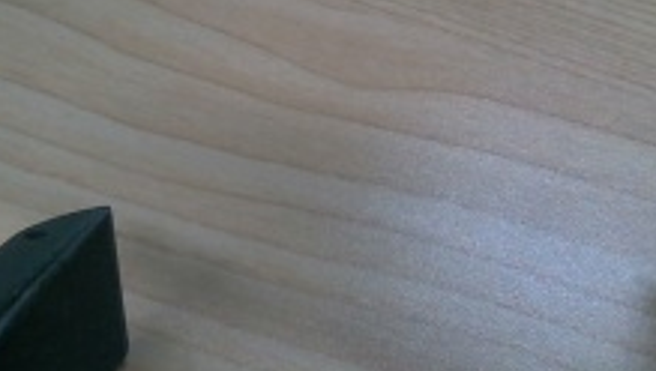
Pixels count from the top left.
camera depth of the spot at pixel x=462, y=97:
139 millimeters.
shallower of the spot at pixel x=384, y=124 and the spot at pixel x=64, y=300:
The spot at pixel x=64, y=300.
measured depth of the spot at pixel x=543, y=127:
135 millimeters.
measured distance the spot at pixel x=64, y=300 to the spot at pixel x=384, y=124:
78 millimeters.
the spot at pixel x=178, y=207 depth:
127 millimeters.
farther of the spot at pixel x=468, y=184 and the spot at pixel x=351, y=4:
The spot at pixel x=351, y=4.
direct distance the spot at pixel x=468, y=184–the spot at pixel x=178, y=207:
57 millimeters.
